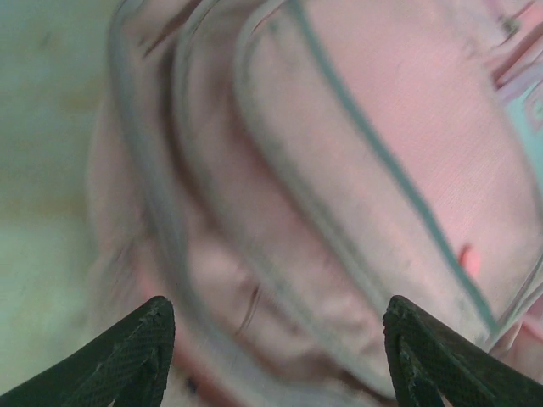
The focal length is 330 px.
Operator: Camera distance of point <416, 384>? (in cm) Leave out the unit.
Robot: 7.8
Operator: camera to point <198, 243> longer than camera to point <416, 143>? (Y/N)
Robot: N
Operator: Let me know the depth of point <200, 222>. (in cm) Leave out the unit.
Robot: 14.7
